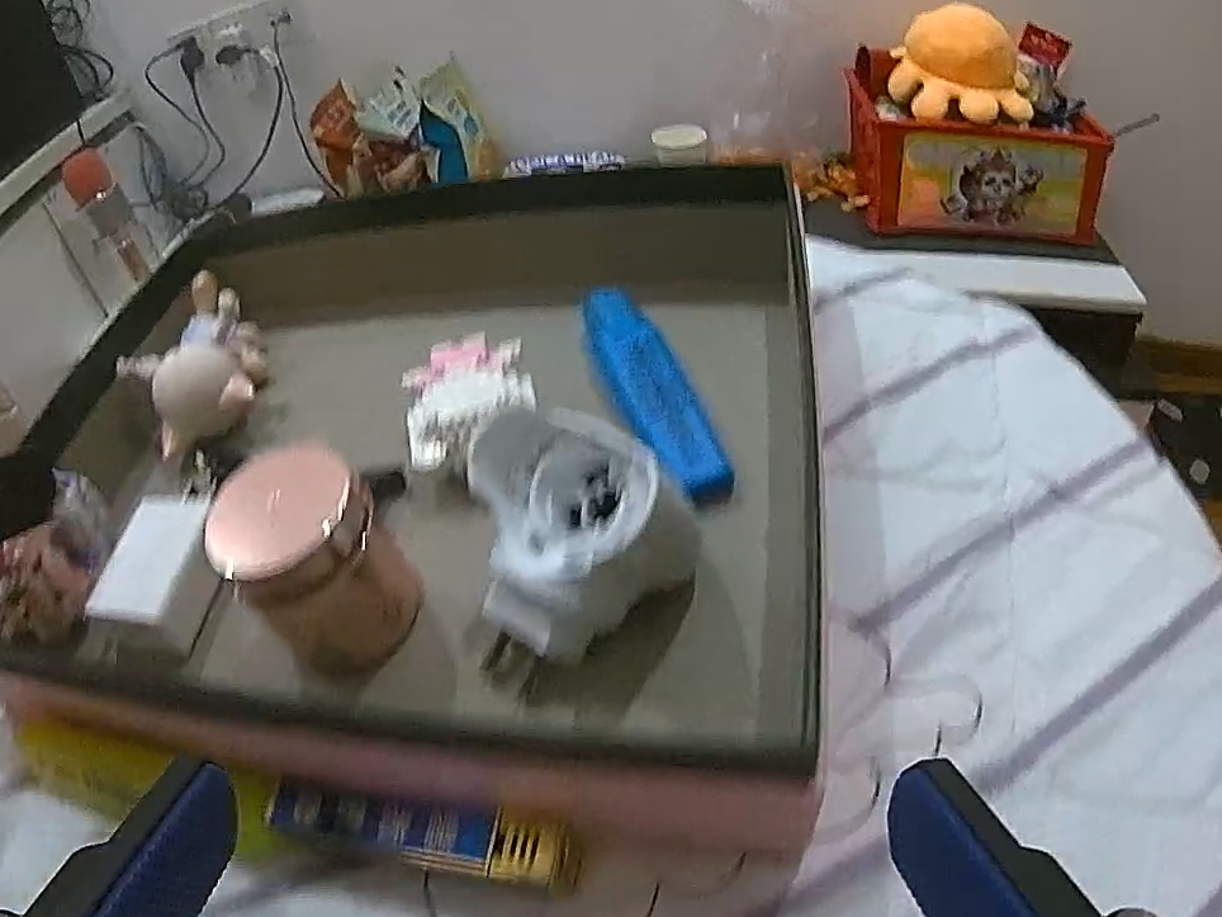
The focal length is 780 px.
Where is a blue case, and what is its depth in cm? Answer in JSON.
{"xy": [638, 370], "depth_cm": 26.4}
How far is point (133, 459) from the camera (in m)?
0.31
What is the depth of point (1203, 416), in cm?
106.8
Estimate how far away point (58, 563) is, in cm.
23.8
